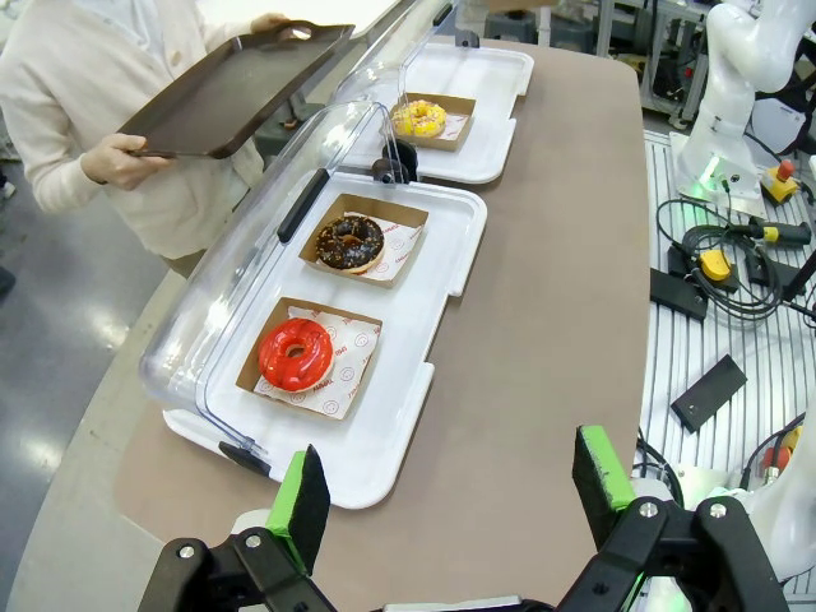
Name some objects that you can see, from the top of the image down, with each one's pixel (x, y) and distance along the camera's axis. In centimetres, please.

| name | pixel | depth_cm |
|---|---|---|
| clear plastic lid | [379, 74] | 57.7 |
| white tray | [495, 79] | 85.7 |
| brown cardboard box | [451, 105] | 78.9 |
| yellow frosted donut | [421, 117] | 76.3 |
| red emergency stop button | [786, 168] | 76.2 |
| brown cardboard box | [346, 203] | 66.3 |
| chocolate frosted donut | [353, 244] | 61.4 |
| red frosted donut | [296, 355] | 53.3 |
| clear plastic lid | [177, 364] | 38.4 |
| brown cardboard box | [249, 375] | 52.6 |
| white tray | [362, 454] | 48.2 |

